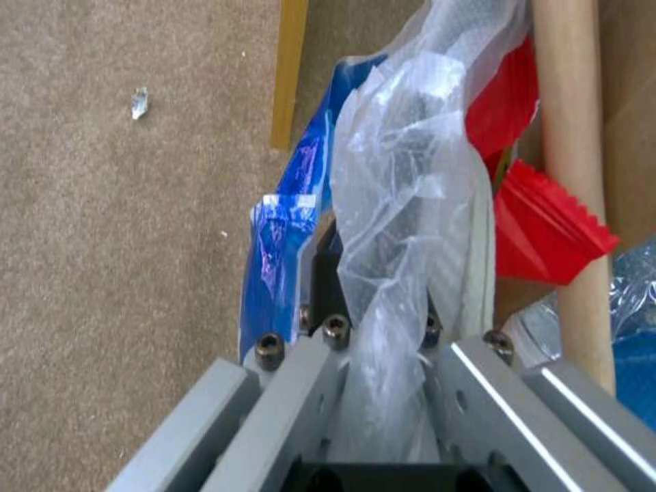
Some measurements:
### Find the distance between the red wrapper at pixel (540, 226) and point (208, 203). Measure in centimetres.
36.7 centimetres

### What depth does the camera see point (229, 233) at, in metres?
0.393 metres

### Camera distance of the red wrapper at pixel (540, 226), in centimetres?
9.3 centimetres

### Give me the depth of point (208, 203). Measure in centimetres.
39.8 centimetres

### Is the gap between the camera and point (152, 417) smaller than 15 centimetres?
No

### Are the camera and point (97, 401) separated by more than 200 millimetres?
Yes

